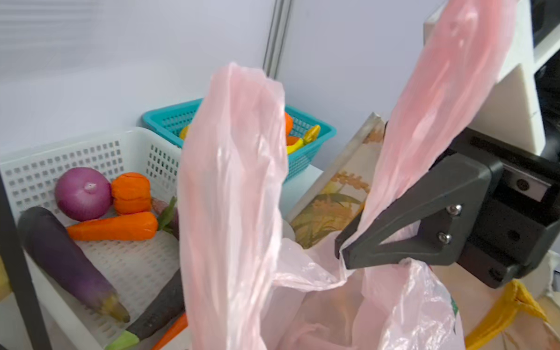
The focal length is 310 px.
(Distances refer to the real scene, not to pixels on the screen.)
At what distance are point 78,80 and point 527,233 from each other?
52.8 centimetres

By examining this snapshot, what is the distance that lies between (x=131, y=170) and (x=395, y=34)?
57.5 centimetres

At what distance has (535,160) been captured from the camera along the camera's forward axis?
0.579ft

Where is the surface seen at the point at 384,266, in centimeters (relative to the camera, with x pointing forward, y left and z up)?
(19.7, -6.2, -5.3)

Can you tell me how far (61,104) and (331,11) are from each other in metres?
0.575

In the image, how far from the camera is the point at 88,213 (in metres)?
0.415

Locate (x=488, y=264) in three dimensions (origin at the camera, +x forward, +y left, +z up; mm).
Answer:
(190, -118, -49)

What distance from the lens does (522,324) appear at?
252mm

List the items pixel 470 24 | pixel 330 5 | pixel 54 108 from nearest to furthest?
pixel 470 24
pixel 54 108
pixel 330 5

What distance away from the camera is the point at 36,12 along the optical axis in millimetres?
375

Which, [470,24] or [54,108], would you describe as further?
[54,108]

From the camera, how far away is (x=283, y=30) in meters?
0.801

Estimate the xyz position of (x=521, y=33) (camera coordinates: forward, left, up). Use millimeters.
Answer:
(140, -93, 50)

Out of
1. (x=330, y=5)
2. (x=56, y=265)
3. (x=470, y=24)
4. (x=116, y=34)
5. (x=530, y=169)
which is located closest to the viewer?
(x=470, y=24)

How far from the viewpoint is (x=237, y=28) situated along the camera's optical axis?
0.708m

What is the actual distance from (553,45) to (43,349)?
0.358m

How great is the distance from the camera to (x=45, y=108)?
0.422 m

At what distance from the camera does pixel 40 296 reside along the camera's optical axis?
0.242m

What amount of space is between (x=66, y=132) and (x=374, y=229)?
1.583 ft

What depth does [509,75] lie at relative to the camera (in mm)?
154

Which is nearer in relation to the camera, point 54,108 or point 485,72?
point 485,72

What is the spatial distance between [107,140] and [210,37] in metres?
0.291

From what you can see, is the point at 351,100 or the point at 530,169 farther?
the point at 351,100
